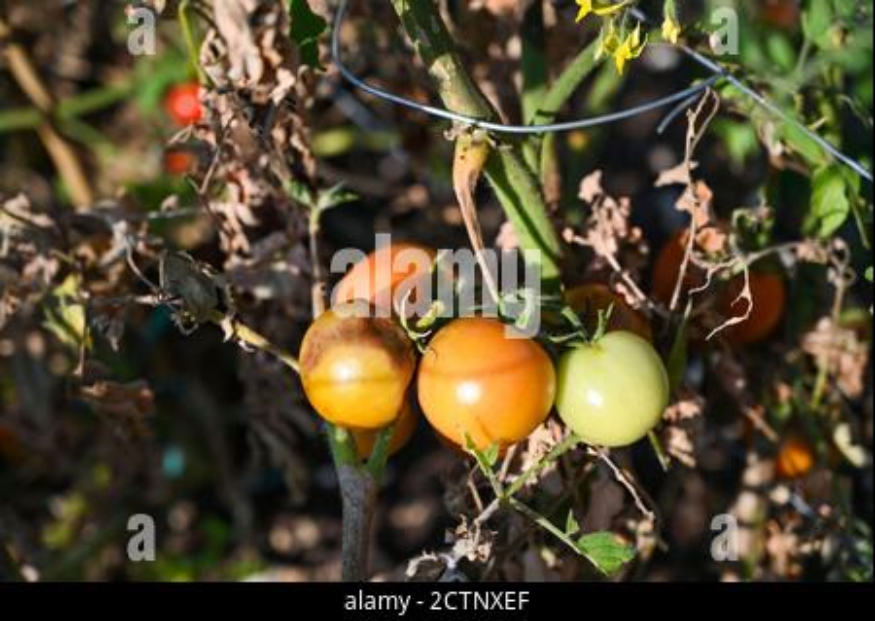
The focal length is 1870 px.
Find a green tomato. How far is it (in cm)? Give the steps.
Location: (613, 390)
Edge pixels: (568, 425), (658, 355)
Apparent span = √((658 - 568)² + (425 - 355)²) = 114 px
Actual span ≈ 5.0 cm
Depth = focal length · actual span / apparent span = 1870 · 5.0 / 114 = 82.0 cm
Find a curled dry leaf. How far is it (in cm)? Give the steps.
Location: (121, 400)
Edge pixels: (82, 394), (154, 405)
Apparent span = √((154 - 82)² + (405 - 394)²) = 73 px
Actual span ≈ 3.8 cm
Depth = focal length · actual span / apparent span = 1870 · 3.8 / 73 = 97.3 cm
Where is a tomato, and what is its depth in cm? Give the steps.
Location: (485, 384)
Edge pixels: (420, 363), (551, 407)
Apparent span = √((551 - 420)² + (407 - 363)²) = 138 px
Actual span ≈ 6.0 cm
Depth = focal length · actual span / apparent span = 1870 · 6.0 / 138 = 81.3 cm
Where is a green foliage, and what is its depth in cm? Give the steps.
Location: (605, 551)
Edge pixels: (578, 542), (630, 559)
Apparent span = √((630 - 578)² + (559 - 542)²) = 55 px
Actual span ≈ 2.4 cm
Depth = focal length · actual span / apparent span = 1870 · 2.4 / 55 = 81.6 cm
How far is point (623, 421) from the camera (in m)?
0.820
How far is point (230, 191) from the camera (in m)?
0.973
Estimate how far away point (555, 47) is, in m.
1.053
